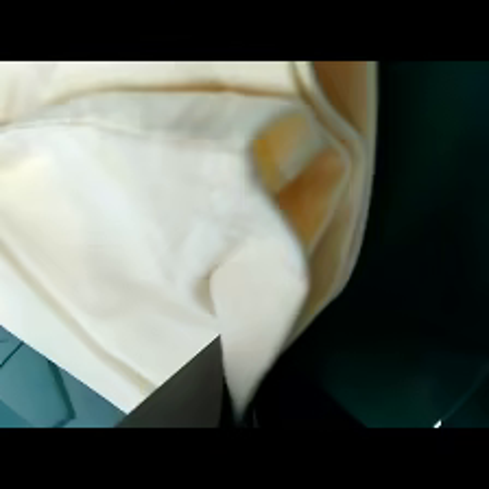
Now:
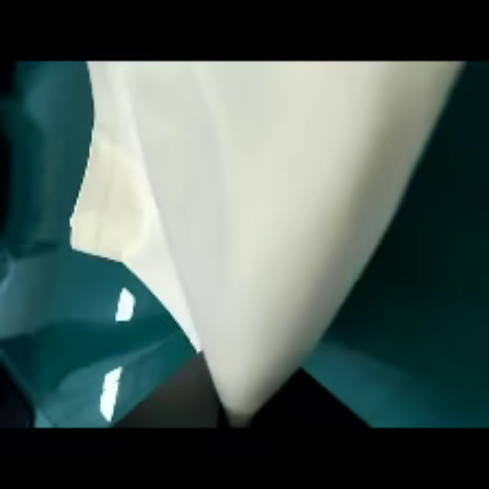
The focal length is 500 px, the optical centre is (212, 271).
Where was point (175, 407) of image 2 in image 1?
on the gripper
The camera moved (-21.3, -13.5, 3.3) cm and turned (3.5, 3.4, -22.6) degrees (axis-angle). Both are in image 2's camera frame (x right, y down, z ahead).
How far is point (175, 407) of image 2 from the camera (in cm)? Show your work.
Match in image 1: it moves with the camera, so can't triangulate
Depth by eye ≈ 11.2 cm
